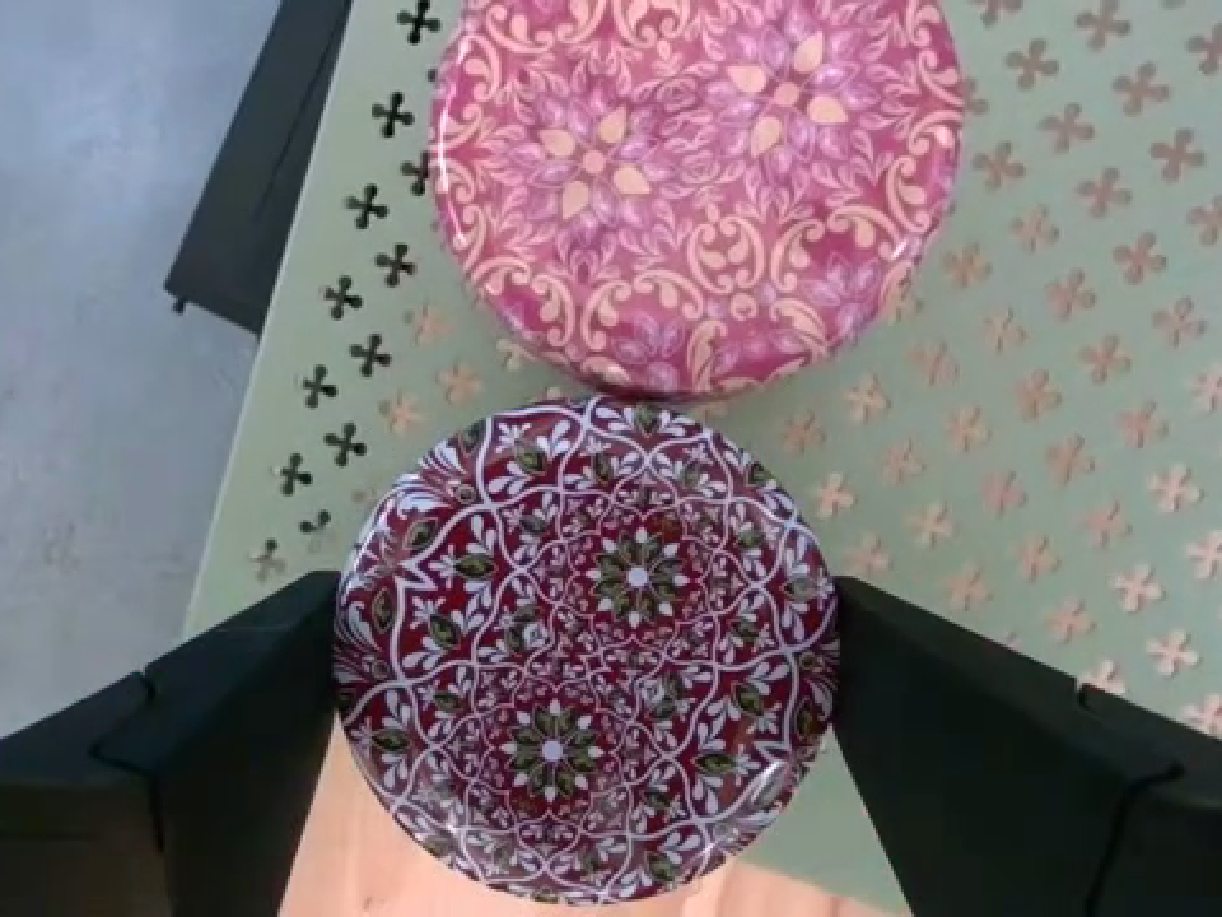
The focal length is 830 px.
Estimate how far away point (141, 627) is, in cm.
118.0
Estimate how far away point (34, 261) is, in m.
1.19
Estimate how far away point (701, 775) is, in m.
0.09
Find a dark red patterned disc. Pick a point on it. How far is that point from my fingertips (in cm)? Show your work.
Where the fingertips would meet: at (578, 611), depth ≈ 11.0 cm
Dark red patterned disc: at (586, 648), depth ≈ 9.0 cm
Forward = object depth − fingertip depth = 9.0 − 11.0 = -2.0 cm
Right of the fingertips ≈ -0.1 cm
Down from the fingertips ≈ 0.1 cm
Total distance = √(forward² + right² + down²) = √((-2.0)² + (-0.1)² + 0.1²) = 2.0 cm
